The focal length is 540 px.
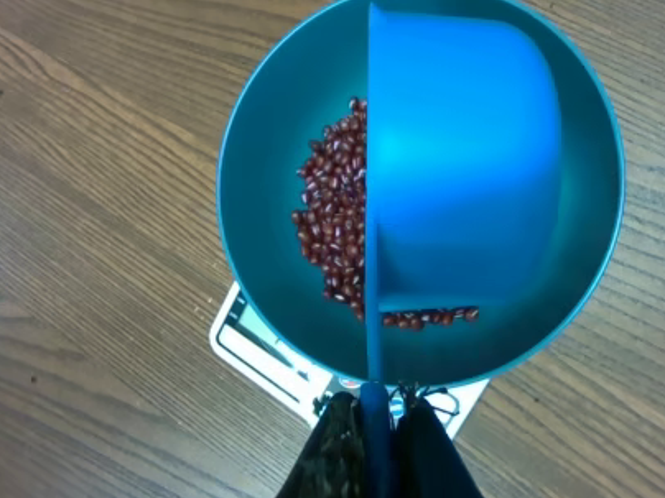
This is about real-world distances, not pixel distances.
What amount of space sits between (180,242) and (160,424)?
0.118 meters

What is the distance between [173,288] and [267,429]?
0.357ft

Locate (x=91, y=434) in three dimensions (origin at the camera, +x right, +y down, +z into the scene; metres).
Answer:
(-0.157, 0.122, 0.377)

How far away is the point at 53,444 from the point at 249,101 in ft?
0.941

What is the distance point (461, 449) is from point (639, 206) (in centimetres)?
16.9

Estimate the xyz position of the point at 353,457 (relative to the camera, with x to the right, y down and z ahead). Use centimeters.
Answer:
(0.3, 2.6, 6.9)

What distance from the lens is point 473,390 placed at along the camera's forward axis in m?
0.280

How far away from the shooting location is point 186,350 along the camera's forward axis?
35.8 centimetres

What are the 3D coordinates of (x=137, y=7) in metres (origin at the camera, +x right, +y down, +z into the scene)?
(-0.135, -0.169, 0.382)

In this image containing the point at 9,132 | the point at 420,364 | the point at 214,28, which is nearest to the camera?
the point at 420,364

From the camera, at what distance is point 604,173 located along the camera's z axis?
0.651 ft

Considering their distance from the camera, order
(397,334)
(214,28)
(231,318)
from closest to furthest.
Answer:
1. (397,334)
2. (231,318)
3. (214,28)

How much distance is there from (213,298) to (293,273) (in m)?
0.104

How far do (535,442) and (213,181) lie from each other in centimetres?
25.2

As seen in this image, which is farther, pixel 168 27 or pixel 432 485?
pixel 168 27

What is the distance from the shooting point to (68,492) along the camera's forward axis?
0.381m

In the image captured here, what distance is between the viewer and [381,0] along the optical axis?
224 millimetres

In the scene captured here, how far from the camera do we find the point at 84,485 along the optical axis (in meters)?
0.377

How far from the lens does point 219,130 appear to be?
0.357 meters

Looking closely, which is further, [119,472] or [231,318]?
[119,472]

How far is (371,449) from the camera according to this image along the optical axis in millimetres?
73

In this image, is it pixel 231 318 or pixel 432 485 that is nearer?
pixel 432 485

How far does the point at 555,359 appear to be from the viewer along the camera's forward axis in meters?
0.286
